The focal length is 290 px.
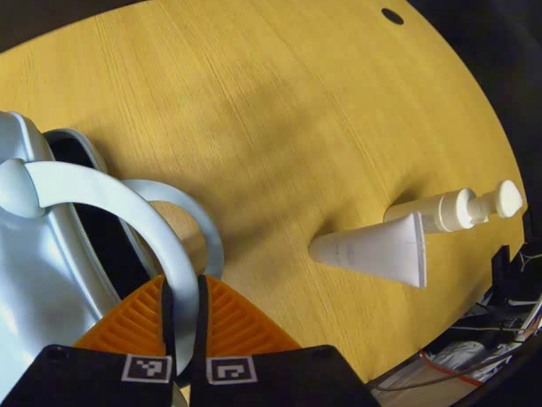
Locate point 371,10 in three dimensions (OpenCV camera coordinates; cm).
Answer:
(20.7, -35.3, 36.5)

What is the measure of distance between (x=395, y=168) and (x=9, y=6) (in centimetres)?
53.3

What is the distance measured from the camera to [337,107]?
0.994 feet

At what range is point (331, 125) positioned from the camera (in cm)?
29.7

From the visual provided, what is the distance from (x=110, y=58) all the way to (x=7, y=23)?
0.602ft

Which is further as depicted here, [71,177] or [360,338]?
[360,338]

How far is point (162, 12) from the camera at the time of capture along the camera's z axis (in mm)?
267

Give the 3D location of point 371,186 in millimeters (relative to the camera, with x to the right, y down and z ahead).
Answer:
(111, -17, 298)

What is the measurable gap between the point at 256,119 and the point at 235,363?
0.818 feet

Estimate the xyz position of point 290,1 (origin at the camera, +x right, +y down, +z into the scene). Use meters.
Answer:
(0.054, -0.327, 0.322)

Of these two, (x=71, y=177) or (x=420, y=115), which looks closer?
(x=71, y=177)

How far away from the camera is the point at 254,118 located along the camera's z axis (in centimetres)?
27.3

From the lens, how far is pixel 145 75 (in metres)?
0.25

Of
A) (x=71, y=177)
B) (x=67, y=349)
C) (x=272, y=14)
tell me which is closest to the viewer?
(x=67, y=349)

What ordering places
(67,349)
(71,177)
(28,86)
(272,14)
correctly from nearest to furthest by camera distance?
1. (67,349)
2. (71,177)
3. (28,86)
4. (272,14)

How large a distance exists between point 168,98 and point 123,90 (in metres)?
0.05

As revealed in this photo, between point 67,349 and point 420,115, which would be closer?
point 67,349

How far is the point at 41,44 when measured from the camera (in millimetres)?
217

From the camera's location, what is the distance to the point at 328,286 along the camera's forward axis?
0.27m

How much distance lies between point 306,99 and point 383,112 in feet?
0.35

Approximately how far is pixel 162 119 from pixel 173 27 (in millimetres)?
151

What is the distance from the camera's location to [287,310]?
0.26 metres

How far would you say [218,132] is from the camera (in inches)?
10.30
